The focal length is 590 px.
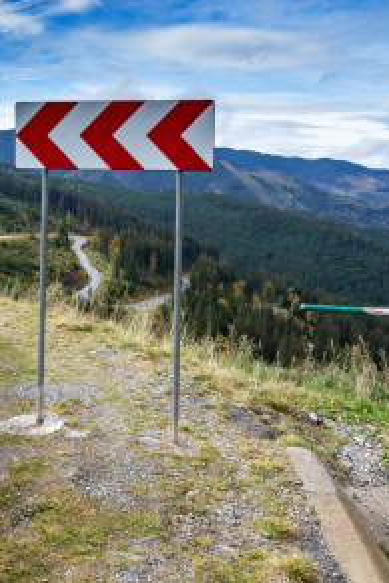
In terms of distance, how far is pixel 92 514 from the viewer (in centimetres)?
438

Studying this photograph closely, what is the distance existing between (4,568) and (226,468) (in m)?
2.20

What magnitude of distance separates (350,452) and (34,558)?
3867 mm

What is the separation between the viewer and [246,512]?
465 cm

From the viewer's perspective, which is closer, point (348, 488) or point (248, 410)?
point (348, 488)

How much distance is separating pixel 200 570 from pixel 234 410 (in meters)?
3.20

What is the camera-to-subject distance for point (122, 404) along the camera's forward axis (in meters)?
6.81

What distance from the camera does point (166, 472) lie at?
5165mm

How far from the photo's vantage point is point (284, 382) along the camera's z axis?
358 inches

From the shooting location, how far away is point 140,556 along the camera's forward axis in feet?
13.0

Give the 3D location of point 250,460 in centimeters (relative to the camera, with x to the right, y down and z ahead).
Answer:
(45, 145, 560)

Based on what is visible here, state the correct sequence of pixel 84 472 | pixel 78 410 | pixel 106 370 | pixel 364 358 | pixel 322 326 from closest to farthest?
pixel 84 472 < pixel 78 410 < pixel 106 370 < pixel 364 358 < pixel 322 326

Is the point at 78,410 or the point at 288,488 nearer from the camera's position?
the point at 288,488

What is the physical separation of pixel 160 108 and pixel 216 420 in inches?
130

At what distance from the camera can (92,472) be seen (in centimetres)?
503

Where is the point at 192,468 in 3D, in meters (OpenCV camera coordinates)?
(-0.05, 1.46, 5.30)

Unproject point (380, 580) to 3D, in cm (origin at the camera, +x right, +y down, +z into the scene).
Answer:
(105, 165, 390)

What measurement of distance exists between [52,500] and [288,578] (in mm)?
1744

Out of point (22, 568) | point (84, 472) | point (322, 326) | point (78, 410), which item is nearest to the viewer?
point (22, 568)

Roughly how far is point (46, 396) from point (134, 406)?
1.03 meters

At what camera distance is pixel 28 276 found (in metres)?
66.7

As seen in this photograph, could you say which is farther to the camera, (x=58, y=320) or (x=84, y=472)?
(x=58, y=320)

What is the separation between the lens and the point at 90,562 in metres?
3.85
